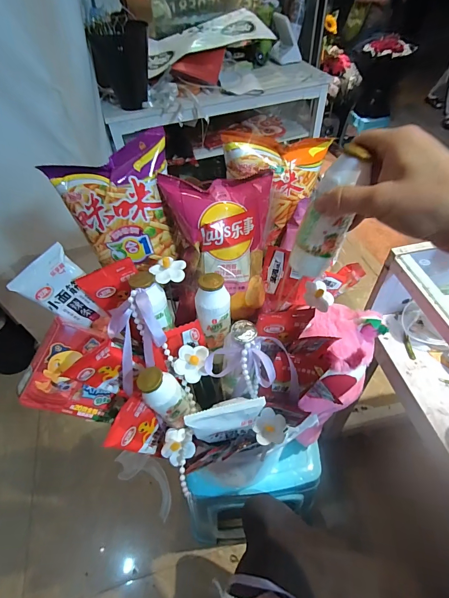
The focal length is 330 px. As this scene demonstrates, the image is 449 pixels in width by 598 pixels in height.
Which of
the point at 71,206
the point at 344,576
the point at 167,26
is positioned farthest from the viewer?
the point at 167,26

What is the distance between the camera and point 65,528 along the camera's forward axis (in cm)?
95.1

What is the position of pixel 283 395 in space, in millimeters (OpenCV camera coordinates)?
(68, 112, 377)

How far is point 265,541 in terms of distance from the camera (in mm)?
490

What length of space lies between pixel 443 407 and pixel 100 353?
1.757 feet

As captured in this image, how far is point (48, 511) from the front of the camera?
38.78 inches

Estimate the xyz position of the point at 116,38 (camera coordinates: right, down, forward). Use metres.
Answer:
(-0.297, -0.715, 0.896)

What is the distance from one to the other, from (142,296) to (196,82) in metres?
1.06

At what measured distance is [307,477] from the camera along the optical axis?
25.13 inches

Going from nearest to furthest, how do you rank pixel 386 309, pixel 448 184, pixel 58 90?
pixel 448 184, pixel 386 309, pixel 58 90

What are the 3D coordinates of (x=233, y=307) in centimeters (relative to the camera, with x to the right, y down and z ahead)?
(1.0, 1.0, 37.5)

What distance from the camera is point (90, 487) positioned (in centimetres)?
100.1

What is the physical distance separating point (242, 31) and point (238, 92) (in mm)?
256

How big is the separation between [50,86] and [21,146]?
0.15 meters

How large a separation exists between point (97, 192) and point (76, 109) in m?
0.65

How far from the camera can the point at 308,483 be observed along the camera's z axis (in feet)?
2.10

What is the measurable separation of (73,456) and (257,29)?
159.2cm

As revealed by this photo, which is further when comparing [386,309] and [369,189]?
[386,309]

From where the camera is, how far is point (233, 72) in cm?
113.8

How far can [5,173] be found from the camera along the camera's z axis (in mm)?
795

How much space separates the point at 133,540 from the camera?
0.93m

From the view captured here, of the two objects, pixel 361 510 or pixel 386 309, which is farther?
pixel 361 510

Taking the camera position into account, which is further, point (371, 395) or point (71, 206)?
point (371, 395)
